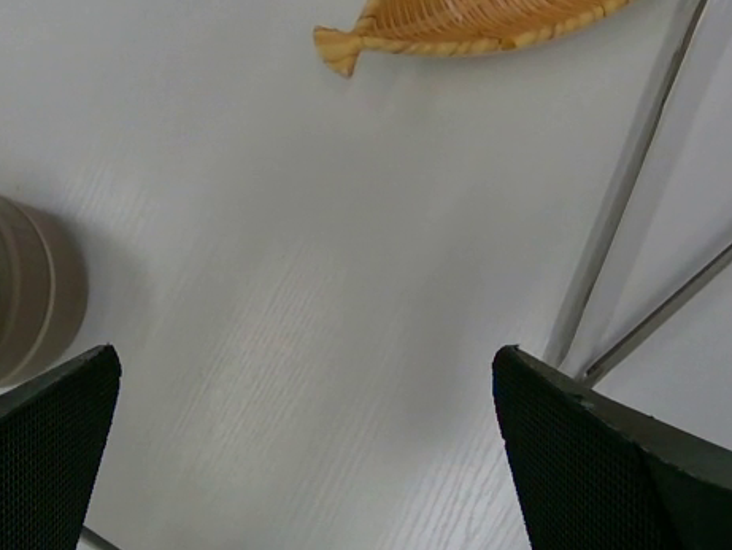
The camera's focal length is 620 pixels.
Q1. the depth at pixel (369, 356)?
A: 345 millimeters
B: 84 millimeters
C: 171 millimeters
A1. A

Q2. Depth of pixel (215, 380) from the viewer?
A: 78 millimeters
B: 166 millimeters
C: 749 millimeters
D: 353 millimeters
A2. D

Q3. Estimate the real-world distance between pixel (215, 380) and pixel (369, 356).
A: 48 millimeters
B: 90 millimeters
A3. B

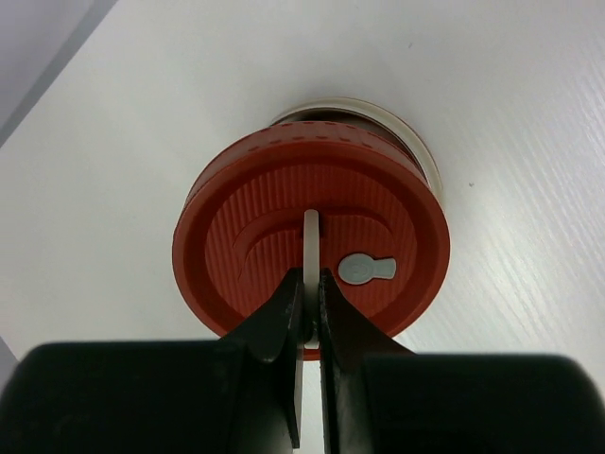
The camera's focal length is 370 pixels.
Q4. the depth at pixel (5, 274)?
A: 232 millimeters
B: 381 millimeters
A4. B

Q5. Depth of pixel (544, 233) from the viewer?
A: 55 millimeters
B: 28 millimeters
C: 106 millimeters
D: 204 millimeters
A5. D

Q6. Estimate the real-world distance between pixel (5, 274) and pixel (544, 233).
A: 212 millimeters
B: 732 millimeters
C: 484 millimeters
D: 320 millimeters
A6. C

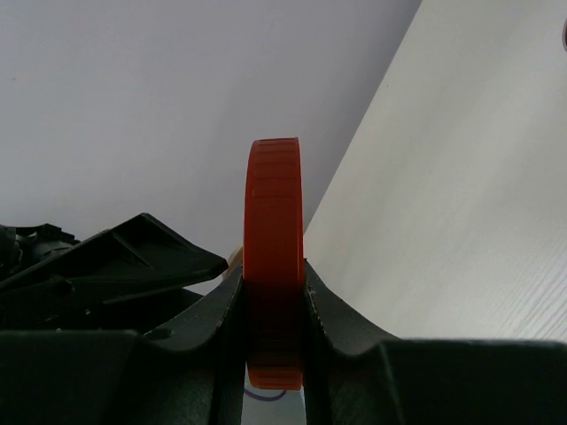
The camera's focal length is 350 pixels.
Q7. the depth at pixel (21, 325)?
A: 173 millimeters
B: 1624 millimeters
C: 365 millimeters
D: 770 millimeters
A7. A

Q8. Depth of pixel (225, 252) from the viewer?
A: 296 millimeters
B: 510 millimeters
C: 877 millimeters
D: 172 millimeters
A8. C

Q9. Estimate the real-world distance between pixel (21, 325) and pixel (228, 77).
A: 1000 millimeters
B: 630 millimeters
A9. B

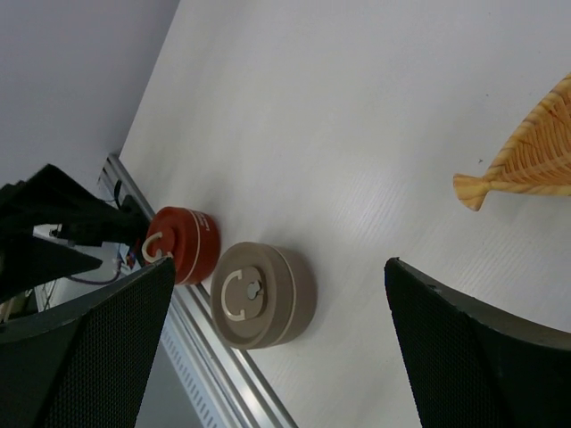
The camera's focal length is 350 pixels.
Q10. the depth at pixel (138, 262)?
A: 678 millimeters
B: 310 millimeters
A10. A

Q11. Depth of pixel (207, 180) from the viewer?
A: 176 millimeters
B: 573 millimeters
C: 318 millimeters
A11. B

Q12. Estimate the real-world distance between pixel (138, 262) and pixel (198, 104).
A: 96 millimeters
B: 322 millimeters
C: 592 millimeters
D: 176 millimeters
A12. B

